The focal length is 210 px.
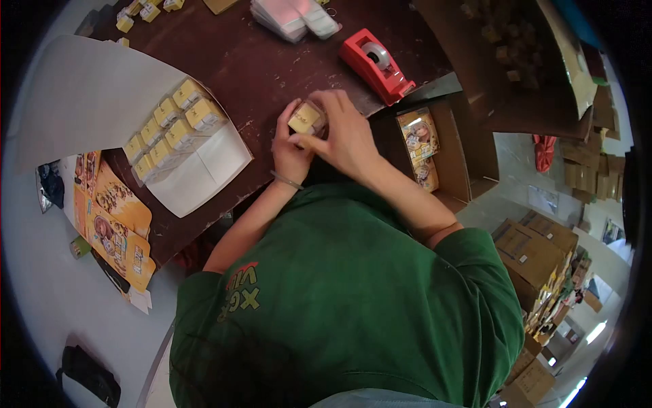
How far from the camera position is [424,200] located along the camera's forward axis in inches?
12.29

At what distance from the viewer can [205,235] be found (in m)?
0.99

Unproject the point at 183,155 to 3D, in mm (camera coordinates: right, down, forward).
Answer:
(-269, -86, 338)

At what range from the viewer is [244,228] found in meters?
0.35

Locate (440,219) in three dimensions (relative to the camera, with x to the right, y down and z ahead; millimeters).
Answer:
(204, 35, 313)

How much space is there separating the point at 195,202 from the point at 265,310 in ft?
0.96

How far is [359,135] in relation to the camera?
0.898ft

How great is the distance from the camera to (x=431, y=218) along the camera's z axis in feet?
1.02

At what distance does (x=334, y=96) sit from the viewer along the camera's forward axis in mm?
265

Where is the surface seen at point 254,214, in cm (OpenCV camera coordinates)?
(-11.7, 2.7, 35.4)

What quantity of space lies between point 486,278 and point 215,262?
0.41 metres

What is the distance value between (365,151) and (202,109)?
0.27 m

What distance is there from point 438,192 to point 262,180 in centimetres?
76.8

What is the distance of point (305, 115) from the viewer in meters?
0.30

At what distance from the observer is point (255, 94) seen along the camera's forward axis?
1.167 feet

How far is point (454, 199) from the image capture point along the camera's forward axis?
28.96 inches

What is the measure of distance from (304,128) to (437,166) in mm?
721
